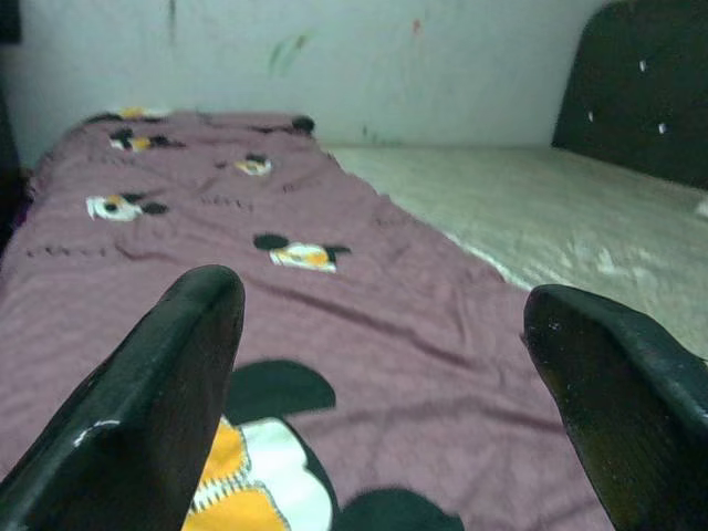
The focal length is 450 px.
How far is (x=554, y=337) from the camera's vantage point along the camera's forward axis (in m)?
0.092

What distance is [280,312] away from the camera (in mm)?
513

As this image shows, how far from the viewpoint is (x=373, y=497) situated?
1.005 ft

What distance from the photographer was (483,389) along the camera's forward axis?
41.6 cm

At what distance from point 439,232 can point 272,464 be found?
56.0 cm

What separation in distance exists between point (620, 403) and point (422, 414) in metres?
0.326

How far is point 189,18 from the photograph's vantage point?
3.870 ft

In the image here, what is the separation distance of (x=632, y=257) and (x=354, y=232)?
1.723 feet

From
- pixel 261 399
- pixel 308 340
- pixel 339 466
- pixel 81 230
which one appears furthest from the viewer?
pixel 81 230

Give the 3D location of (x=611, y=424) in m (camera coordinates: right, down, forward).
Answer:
(0.041, 0.025, 0.072)

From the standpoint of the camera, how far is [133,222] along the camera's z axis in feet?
2.339

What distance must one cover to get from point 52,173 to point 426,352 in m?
0.852

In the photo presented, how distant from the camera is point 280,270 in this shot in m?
0.597

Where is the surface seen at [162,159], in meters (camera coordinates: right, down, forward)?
(-0.430, -0.233, 0.994)

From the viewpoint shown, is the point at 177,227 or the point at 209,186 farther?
the point at 209,186

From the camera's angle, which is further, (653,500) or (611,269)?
(611,269)

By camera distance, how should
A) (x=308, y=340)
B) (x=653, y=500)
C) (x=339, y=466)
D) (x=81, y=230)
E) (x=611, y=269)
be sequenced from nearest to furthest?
(x=653, y=500) → (x=339, y=466) → (x=308, y=340) → (x=81, y=230) → (x=611, y=269)

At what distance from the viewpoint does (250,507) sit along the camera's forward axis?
29.2cm

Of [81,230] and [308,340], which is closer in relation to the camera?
[308,340]

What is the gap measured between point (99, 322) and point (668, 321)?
0.719m

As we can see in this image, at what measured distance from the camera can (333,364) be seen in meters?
0.442

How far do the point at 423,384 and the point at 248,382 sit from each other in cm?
16.1

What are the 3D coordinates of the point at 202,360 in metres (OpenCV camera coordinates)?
(-0.026, 0.016, 0.077)
